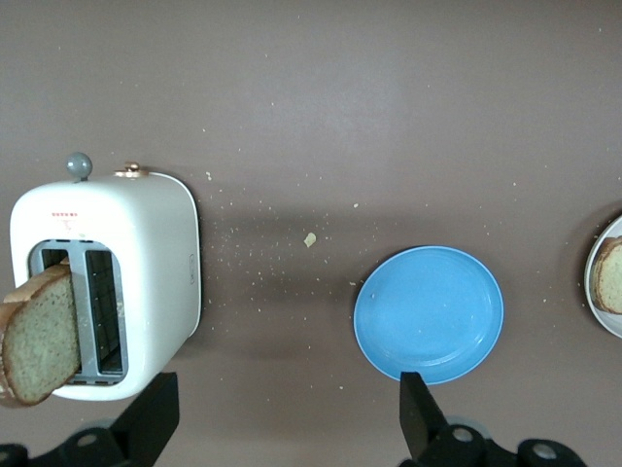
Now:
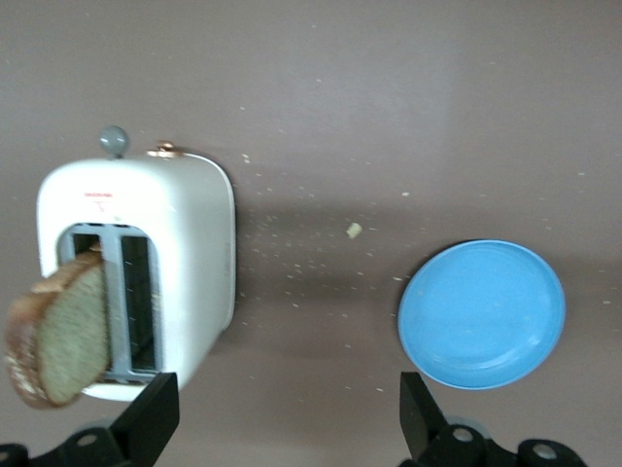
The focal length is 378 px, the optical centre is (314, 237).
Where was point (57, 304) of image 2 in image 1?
[26, 312]
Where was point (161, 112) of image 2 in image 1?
[129, 134]
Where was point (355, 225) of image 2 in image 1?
[311, 234]
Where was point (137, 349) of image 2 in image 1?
[106, 353]
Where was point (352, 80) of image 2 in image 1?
[303, 103]
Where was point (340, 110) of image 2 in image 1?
[293, 130]
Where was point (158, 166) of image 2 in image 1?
[120, 188]
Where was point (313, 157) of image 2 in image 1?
[270, 173]
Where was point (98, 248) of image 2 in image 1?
[67, 262]
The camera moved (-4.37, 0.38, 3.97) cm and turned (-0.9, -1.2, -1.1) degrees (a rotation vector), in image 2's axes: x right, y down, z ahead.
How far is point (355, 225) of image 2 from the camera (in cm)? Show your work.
Match in image 1: (311, 234)
Lens distortion: small
With the camera's turn undone = (311, 234) rotated by (0.9, 1.2, 1.1) degrees = (319, 228)
Shift in x = 319 - 355 = -36 px
Pixels from centre = 319 - 314 = 5 px
Depth = (focal length * move right - pixels from centre * move ahead) / shift = (378 * (-4.37) - 5 * 3.97) / (-36) = (-1651.86 - 19.85) / (-36) = -1671.71 / (-36) = 46.4 cm
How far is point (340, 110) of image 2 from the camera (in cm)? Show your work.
Match in image 1: (293, 130)
Lens distortion: small
With the camera's turn undone = (293, 130) rotated by (0.9, 1.2, 1.1) degrees = (303, 123)
Shift in x = 303 - 340 = -37 px
Pixels from centre = 303 - 314 = -11 px
Depth = (focal length * move right - pixels from centre * move ahead) / shift = (378 * (-4.37) - (-11) * 3.97) / (-37) = (-1651.86 - (-43.67)) / (-37) = -1608.19 / (-37) = 43.5 cm
